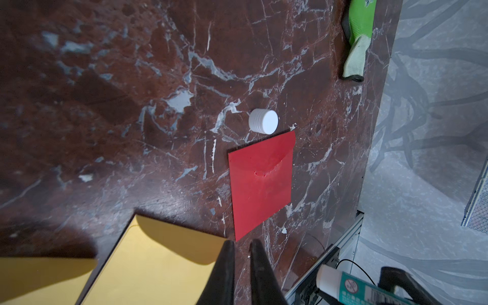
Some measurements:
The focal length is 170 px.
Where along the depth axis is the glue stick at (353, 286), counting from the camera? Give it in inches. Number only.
5.8
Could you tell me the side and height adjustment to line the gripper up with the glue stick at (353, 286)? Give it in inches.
3.8 right / 3.0 down
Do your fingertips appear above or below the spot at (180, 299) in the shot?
above
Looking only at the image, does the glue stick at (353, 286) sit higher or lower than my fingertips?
lower
